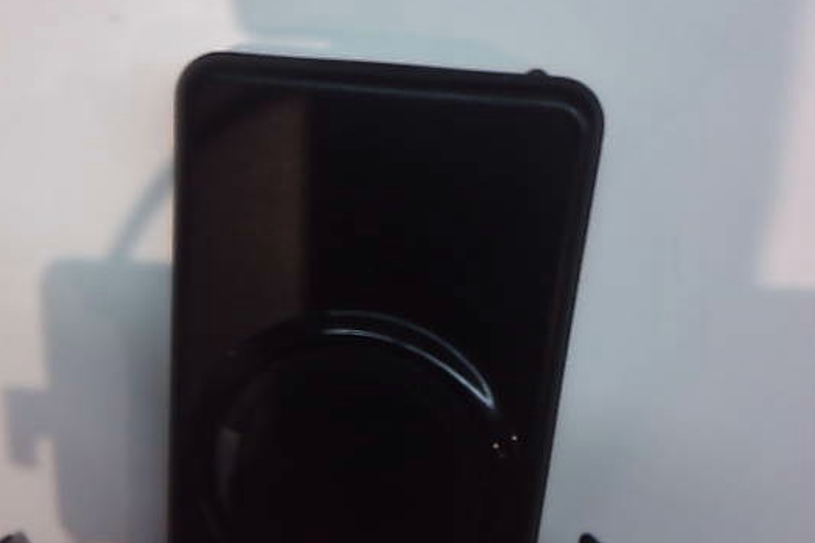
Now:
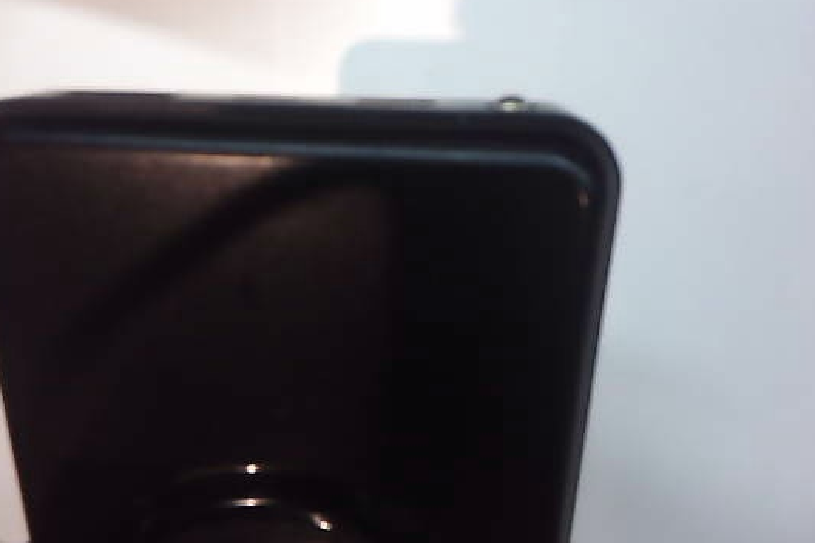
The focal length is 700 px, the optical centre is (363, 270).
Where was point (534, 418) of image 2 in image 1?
on the gripper
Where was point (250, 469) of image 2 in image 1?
moved
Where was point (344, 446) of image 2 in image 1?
moved
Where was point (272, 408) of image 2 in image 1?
moved
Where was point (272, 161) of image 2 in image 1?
moved
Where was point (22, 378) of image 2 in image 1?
on the gripper
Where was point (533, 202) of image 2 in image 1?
on the gripper
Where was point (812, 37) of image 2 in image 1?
out of view
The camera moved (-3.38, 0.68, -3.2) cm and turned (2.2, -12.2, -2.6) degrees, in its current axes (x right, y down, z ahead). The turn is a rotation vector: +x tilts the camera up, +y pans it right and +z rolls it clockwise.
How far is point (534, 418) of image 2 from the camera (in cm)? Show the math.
Match in image 1: it moves with the camera, so can't triangulate
Depth ≈ 7.3 cm
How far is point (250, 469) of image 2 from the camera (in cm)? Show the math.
Match in image 1: it moved, so can't triangulate
Depth ≈ 7.9 cm
